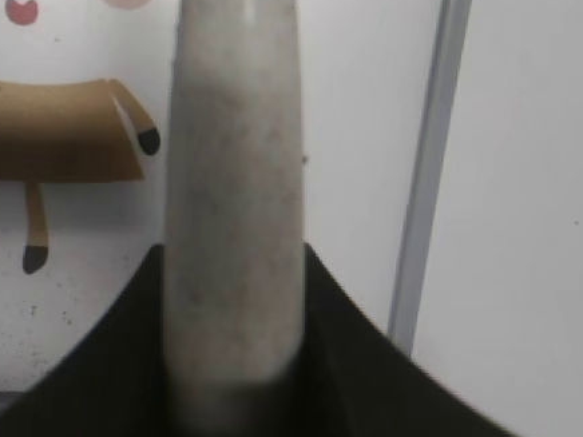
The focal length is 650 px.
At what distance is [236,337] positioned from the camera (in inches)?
3.27

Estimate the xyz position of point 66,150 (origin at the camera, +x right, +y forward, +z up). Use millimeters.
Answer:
(-53, 151, 16)

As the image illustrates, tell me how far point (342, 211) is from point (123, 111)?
0.062 meters

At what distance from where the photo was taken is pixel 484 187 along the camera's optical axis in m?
0.187

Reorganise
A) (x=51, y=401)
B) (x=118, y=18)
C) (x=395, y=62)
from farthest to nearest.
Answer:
(x=395, y=62), (x=118, y=18), (x=51, y=401)

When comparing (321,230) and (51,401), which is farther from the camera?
(321,230)

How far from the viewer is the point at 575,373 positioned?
0.691 feet

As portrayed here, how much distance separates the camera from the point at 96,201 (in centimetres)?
15.6

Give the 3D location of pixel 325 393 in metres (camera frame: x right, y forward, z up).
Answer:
(0.004, 0.080, -0.020)

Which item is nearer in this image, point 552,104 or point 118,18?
point 118,18

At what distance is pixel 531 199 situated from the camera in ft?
0.628

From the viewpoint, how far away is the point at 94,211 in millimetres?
157

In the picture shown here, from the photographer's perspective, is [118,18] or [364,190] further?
[364,190]

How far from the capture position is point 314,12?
158 mm

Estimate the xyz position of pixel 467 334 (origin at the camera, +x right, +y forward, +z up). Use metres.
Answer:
(0.050, 0.198, -0.033)

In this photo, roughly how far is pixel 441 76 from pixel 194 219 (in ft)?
0.359

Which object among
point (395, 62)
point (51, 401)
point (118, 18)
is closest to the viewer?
point (51, 401)

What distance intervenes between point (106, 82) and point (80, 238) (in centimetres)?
3.9

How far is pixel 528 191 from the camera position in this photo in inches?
7.50

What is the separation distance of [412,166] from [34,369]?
4.29 inches

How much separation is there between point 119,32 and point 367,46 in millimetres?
61

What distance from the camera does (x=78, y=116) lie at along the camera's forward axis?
15.0cm
